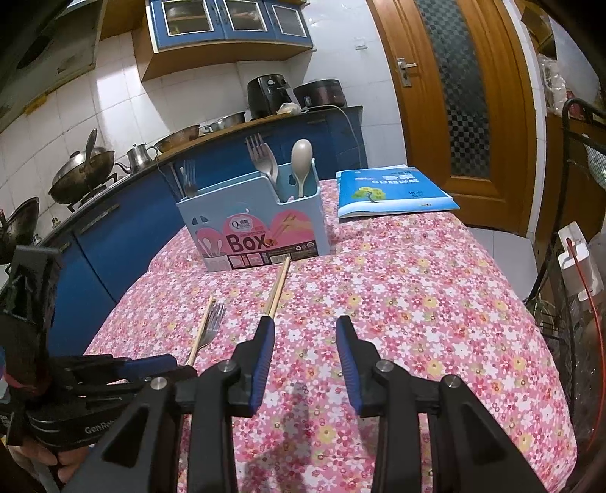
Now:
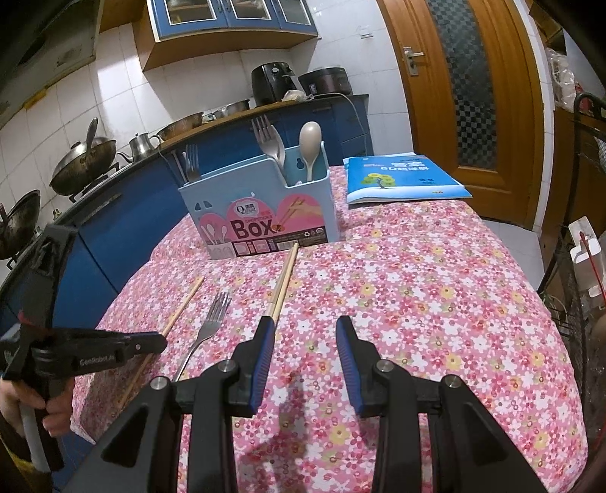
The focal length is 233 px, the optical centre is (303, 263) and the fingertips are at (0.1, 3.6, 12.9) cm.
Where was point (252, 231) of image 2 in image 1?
[246, 245]
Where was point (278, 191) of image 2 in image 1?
[271, 207]
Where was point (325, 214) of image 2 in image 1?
[315, 229]
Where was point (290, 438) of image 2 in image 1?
[281, 438]
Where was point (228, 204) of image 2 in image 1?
[223, 219]
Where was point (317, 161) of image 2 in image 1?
[308, 178]
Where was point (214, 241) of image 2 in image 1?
[211, 254]
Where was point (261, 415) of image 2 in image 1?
[255, 416]
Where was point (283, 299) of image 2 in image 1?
[276, 309]
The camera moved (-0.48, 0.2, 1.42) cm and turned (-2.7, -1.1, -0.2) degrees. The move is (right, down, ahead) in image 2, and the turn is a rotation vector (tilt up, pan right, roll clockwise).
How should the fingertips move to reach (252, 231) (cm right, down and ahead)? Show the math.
In image 1: (246, 245)
Lens distortion: small
Without the rotation = (246, 245) rotated by (2.7, 1.1, 0.2) degrees = (251, 234)
Shift in y = 234 - 231 = 3 px, too small to triangulate
Estimated depth ~ 27.2 cm
Right of the camera ~ -6.1 cm
Down from the camera ~ -3.9 cm
Offset = (right, down, depth) - fingertips = (-6.1, -3.9, 27.2) - (0.1, 3.6, 12.9) = (-6.2, -7.5, 14.3) cm
Between the fingers? no
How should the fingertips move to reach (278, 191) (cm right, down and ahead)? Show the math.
In image 1: (271, 207)
Lens distortion: small
Without the rotation = (271, 207) rotated by (2.7, 1.1, 0.2) degrees = (275, 195)
Shift in y = 195 - 191 = 4 px, too small to triangulate
Estimated depth ~ 24.1 cm
Right of the camera ~ -2.7 cm
Down from the camera ~ -7.8 cm
Offset = (right, down, depth) - fingertips = (-2.7, -7.8, 24.1) - (0.1, 3.6, 12.9) = (-2.8, -11.4, 11.2) cm
Between the fingers? no
